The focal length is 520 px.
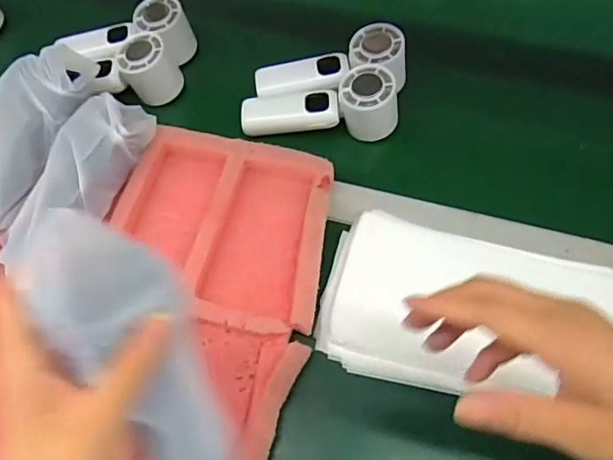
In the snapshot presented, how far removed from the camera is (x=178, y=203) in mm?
483

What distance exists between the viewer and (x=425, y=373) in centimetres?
41.8

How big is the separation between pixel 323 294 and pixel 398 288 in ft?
0.211

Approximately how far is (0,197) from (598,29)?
73.4 cm

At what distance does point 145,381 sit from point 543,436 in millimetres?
191

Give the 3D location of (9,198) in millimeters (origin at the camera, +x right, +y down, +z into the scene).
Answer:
(-267, -28, 455)

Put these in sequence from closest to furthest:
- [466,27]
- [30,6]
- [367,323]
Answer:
1. [367,323]
2. [30,6]
3. [466,27]

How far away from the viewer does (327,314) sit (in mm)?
450

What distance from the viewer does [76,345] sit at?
239 millimetres

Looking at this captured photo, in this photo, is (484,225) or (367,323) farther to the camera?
(484,225)

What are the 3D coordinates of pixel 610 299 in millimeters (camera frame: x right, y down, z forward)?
(249, 57, 444)

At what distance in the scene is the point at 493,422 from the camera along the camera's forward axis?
0.822 feet

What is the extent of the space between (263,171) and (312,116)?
79 mm

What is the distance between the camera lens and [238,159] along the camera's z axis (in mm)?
486

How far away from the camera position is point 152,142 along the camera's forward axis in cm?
49.3

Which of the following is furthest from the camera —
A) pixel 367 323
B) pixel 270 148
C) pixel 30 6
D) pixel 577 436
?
pixel 30 6

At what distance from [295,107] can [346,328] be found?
0.225 meters

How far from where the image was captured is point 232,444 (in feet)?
1.314

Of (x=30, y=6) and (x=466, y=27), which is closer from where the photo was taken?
(x=30, y=6)

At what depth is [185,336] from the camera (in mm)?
270

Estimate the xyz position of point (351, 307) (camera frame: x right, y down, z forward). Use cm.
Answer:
(3.8, 6.6, 44.8)

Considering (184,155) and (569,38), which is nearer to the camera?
(184,155)
